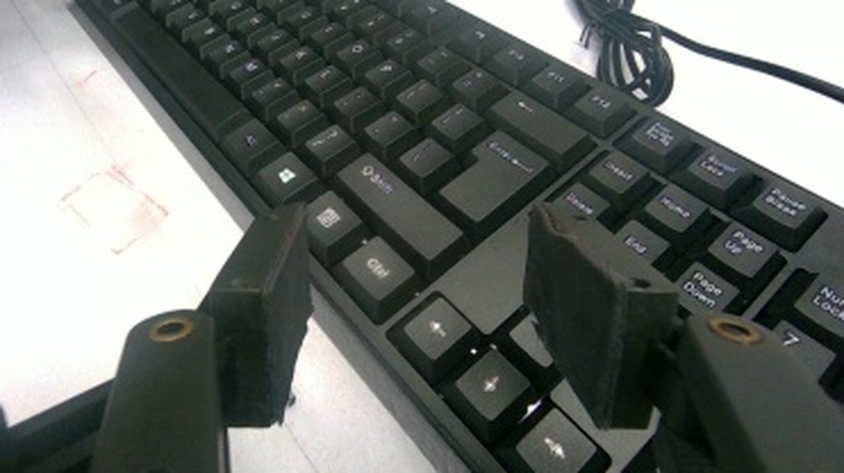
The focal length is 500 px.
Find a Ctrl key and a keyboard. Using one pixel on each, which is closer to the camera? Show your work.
Ctrl key: at (374, 274), depth: about 14.0 cm
Keyboard: at (369, 108), depth: about 17.9 cm
Compare the depths: 14.0 < 17.9
Closer: Ctrl key
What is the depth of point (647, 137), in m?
0.16
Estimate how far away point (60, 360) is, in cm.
15.3
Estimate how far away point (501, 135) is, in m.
0.17
